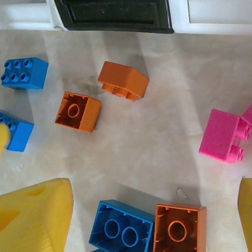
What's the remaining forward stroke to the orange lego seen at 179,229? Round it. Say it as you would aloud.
Two inches.
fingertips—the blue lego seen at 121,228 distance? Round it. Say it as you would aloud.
Five inches.
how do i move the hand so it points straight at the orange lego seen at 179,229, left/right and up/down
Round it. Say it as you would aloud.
Right by one inch, down by four inches.
